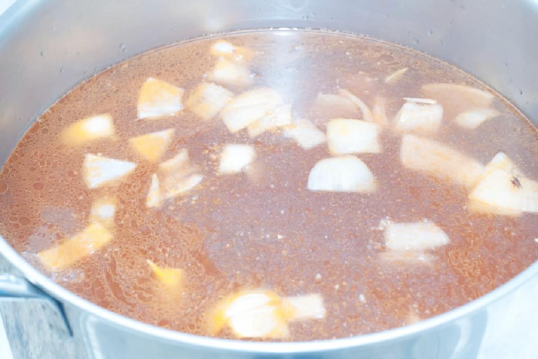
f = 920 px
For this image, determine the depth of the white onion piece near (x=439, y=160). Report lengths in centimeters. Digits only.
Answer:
43.7
